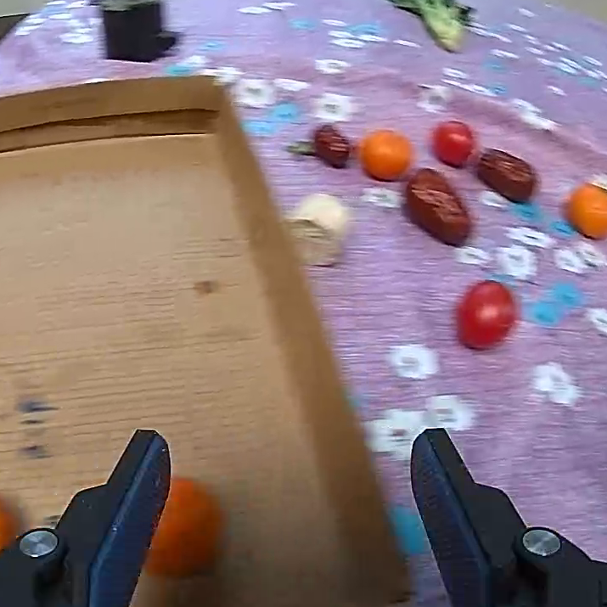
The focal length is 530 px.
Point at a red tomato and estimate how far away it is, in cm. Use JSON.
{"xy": [486, 312], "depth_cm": 22.1}
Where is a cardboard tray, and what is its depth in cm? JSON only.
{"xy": [62, 271], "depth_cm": 23.3}
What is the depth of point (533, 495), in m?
0.188
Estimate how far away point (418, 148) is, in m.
0.337
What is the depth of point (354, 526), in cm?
16.7
